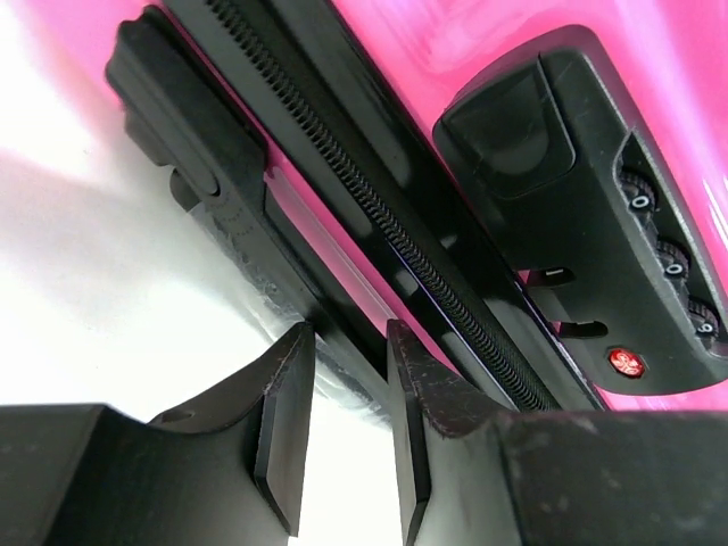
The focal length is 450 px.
[INFO] distance from the point at x=330, y=82 to the handle near x=182, y=125: 4.2 centimetres
[INFO] the point at x=373, y=209 depth: 12.8 centimetres
[INFO] viewer distance to the handle near x=182, y=125: 12.1 centimetres
[INFO] which nearer the combination lock near x=614, y=262 vs the point at x=454, y=334: the combination lock near x=614, y=262
[INFO] depth at the zipper near x=377, y=216: 12.8 centimetres
